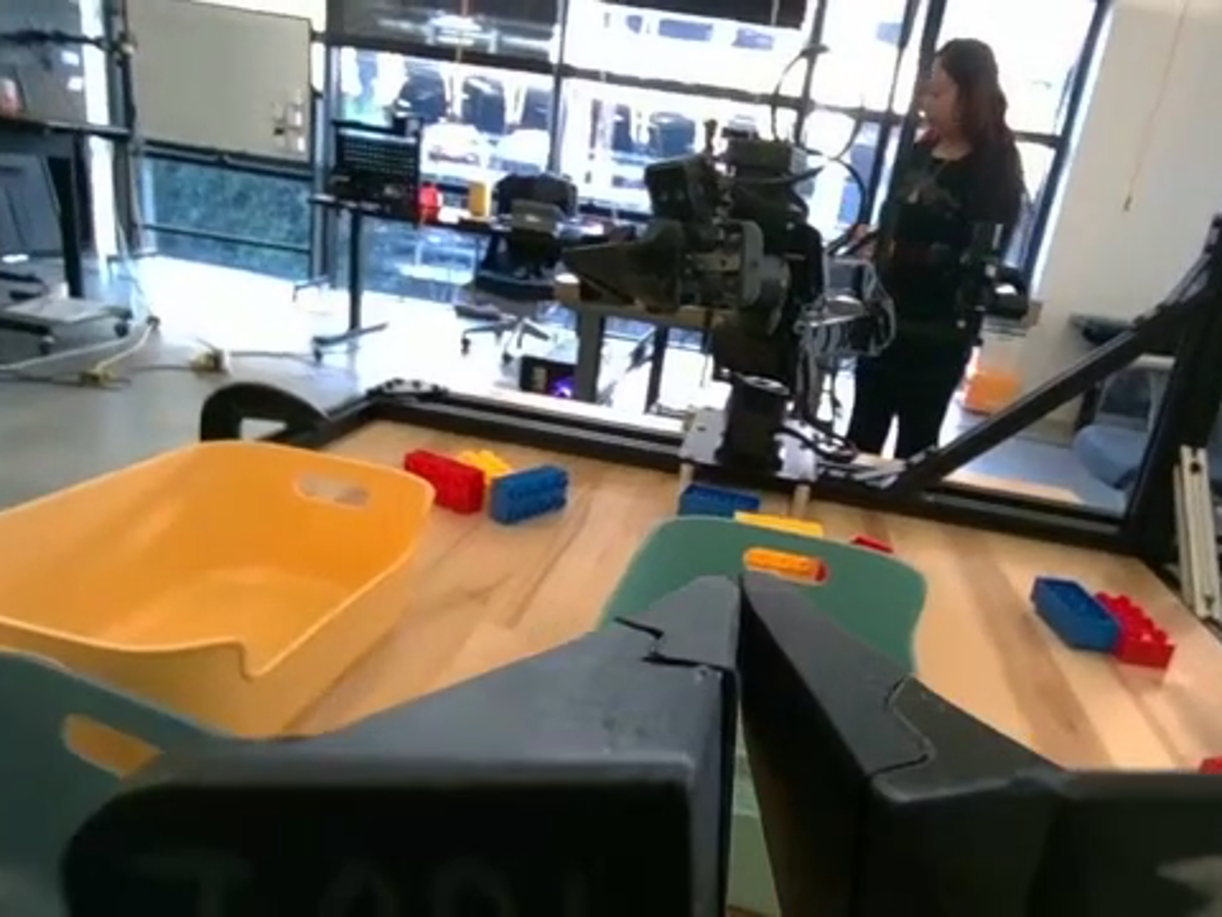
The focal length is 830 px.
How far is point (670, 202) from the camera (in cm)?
61.5
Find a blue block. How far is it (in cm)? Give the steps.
Position in the image: (1070, 610)
Endpoints: (1038, 578), (1110, 650)
Size in pixels = √((1110 - 1038)² + (650 - 578)²) = 102 px
Physical size ≈ 6.9 cm
Depth = focal length · physical size / size in pixels = 830 · 6.9 / 102 = 56.1 cm
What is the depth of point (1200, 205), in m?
4.09
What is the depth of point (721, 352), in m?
0.75
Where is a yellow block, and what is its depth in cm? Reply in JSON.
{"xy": [482, 459], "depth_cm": 68.0}
